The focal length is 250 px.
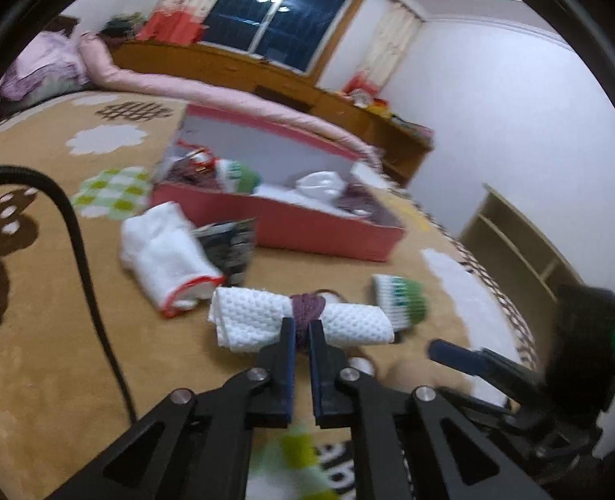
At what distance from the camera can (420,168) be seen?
6.333ft

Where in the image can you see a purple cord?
(306, 310)

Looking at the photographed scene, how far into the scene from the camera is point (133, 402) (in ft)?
0.264

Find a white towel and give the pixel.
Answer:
(164,254)

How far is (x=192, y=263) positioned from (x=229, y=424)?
11.0cm

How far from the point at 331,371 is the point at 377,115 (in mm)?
2333

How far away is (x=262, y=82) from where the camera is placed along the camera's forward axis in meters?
1.807

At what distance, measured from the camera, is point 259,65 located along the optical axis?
1691 mm

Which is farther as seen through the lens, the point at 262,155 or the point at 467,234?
the point at 467,234

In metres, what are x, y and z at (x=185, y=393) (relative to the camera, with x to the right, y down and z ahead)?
(-0.040, 0.047, 0.063)

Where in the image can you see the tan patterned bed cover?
[48, 370]

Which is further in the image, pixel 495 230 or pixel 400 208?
pixel 495 230

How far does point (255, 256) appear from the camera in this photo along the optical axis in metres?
0.210

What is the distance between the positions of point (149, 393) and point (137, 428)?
0.058 metres

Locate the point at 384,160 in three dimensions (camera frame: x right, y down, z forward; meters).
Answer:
(0.713, -0.834, 2.096)

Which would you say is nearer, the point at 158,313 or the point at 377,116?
the point at 158,313

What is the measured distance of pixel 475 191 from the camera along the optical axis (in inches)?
57.70

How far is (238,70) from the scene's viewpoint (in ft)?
5.446

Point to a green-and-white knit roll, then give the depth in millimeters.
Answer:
(400, 302), 208 millimeters

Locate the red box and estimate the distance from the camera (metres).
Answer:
(308, 226), 0.226 metres

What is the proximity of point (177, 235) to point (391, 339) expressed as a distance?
0.508 feet

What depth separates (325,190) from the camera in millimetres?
339
